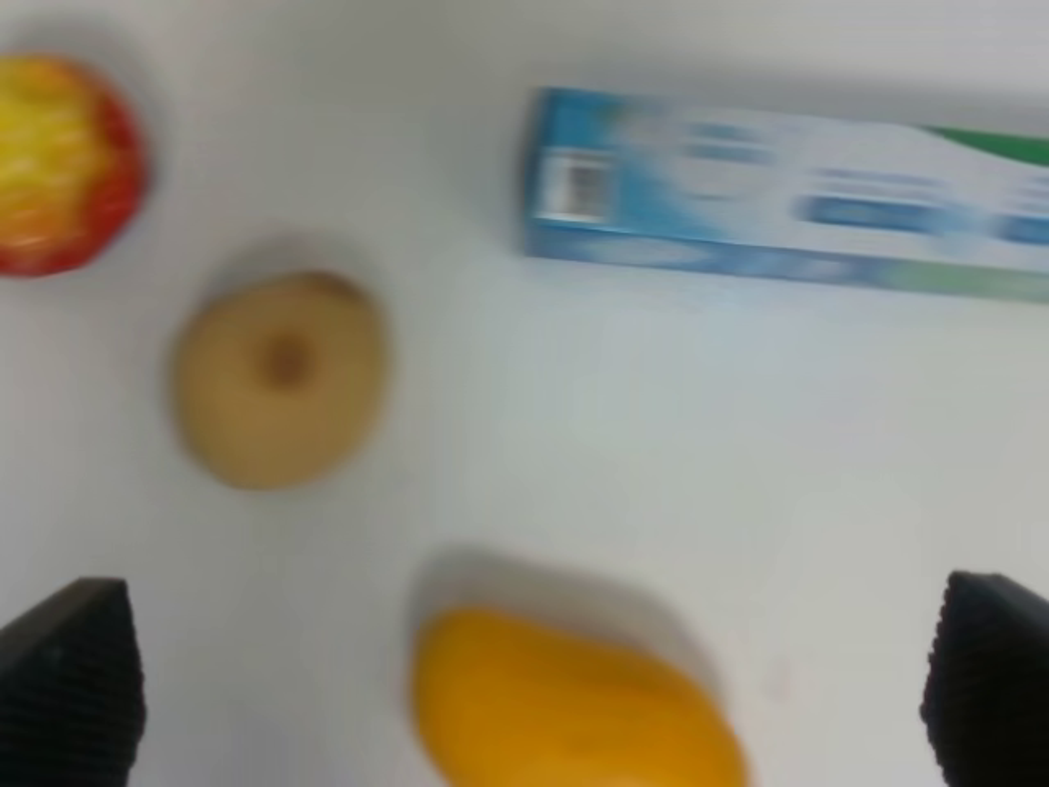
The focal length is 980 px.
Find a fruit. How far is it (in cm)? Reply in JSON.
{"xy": [526, 704], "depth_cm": 28.7}
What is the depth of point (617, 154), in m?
0.303
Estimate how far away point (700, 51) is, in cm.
35.7
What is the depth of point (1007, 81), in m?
0.358
